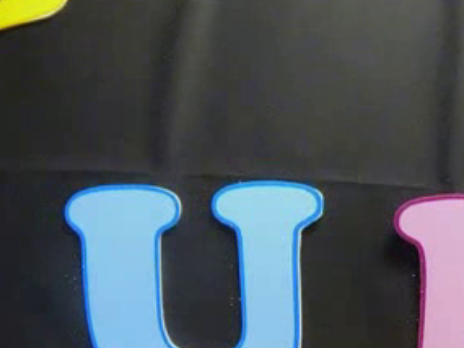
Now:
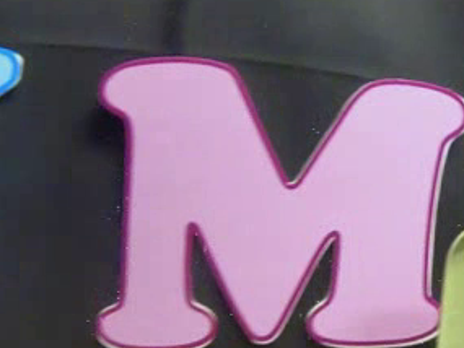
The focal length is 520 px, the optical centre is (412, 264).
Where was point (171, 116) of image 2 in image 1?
[454, 243]
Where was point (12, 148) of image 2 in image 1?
[319, 265]
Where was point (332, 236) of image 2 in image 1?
out of view
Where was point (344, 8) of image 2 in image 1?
out of view
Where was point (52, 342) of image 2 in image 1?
out of view
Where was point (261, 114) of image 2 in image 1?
out of view
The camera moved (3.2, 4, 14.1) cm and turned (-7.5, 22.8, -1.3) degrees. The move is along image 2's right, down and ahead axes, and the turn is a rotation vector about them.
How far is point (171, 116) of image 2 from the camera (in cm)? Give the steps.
Same point in image 1: (454, 243)
Lens distortion: too large to triangulate
Estimated depth ≈ 40.5 cm
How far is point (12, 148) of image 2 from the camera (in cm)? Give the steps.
Same point in image 1: (319, 265)
Lens distortion: too large to triangulate
Estimated depth ≈ 34.8 cm
